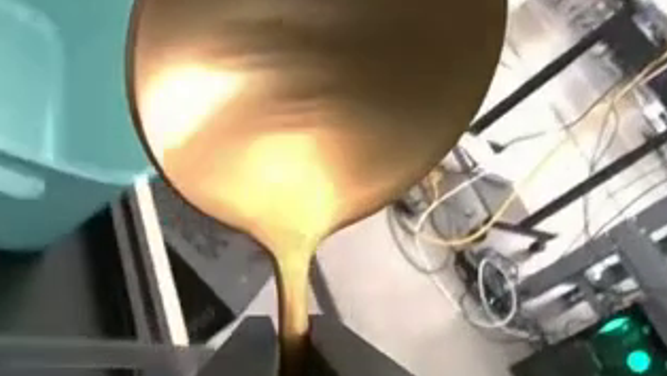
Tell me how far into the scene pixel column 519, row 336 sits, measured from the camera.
It's about 280.5 cm away.
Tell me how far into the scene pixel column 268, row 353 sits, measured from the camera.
It's about 8.5 cm away.
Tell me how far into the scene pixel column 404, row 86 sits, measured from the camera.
It's about 12.5 cm away.
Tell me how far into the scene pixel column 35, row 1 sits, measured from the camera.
It's about 39.9 cm away.
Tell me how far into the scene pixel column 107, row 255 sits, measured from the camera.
It's about 34.0 cm away.
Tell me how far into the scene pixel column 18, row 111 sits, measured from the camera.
It's about 34.9 cm away.
